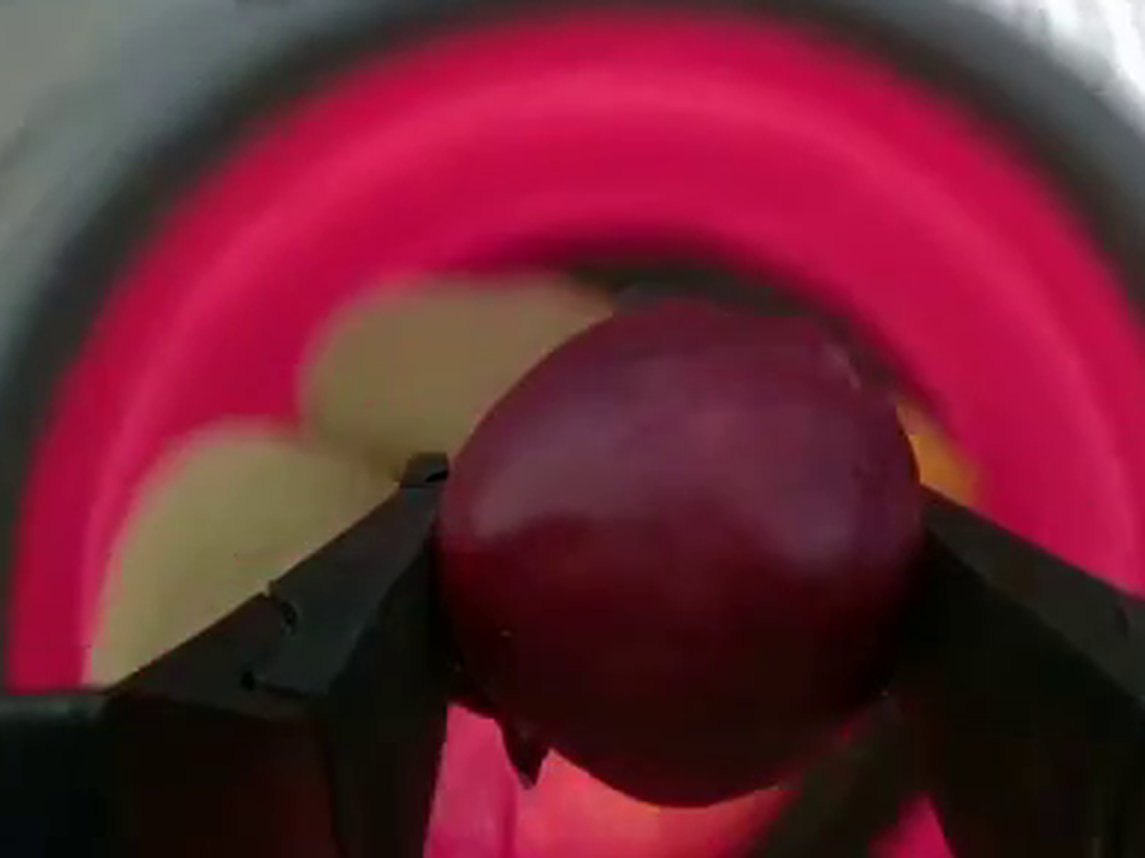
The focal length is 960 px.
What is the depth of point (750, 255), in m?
0.188
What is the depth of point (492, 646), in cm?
8.6
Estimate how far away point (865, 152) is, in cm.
15.8
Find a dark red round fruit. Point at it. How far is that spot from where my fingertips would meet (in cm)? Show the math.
Where the fingertips would meet: pixel (661, 505), depth: about 11.0 cm
Dark red round fruit: pixel (679, 525), depth: about 8.1 cm
Ahead = object depth - fingertip depth = 8.1 - 11.0 = -2.9 cm
Right of the fingertips: about -0.1 cm
Down from the fingertips: about -0.3 cm
Total distance = sqrt(ahead^2 + right^2 + down^2) = sqrt((-2.9)^2 + (-0.1)^2 + (-0.3)^2) = 2.9 cm
